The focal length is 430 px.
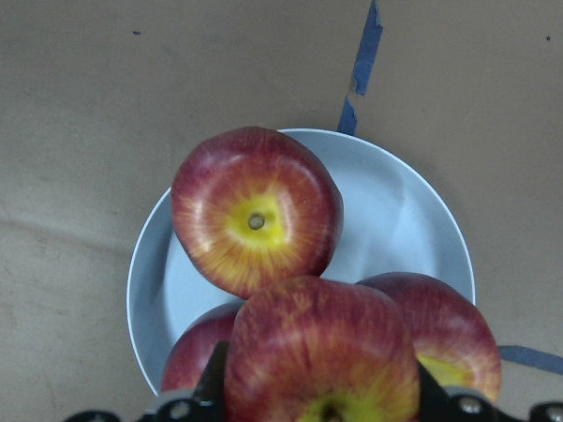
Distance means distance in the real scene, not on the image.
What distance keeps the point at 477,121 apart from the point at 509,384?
0.498 feet

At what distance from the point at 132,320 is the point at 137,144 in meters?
0.10

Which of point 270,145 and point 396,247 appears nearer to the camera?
point 270,145

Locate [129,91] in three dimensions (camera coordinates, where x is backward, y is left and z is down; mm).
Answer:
(-243, 86, -68)

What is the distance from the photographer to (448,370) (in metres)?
0.18

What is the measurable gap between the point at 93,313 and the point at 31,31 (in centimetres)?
16.5

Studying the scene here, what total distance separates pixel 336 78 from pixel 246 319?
0.519 ft

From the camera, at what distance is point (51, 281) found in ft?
0.83

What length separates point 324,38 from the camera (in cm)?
23.8

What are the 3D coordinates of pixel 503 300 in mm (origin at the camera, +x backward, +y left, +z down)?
(-247, -126, 51)

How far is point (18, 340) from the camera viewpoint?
0.26m

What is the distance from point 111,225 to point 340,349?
7.00 inches

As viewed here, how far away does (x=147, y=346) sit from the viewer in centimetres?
23.8

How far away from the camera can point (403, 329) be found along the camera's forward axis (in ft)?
0.42

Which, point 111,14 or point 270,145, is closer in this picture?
point 270,145

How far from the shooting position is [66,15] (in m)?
0.24

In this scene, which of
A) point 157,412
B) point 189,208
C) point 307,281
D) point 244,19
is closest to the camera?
point 157,412

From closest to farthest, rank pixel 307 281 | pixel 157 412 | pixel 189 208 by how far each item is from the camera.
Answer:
pixel 157 412 → pixel 307 281 → pixel 189 208

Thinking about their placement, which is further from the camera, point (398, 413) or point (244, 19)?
point (244, 19)

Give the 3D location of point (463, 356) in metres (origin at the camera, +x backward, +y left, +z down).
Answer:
(-0.179, -0.075, 0.060)

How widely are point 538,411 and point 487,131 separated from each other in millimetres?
173

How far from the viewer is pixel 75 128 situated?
24.5cm

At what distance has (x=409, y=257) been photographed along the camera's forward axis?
244mm
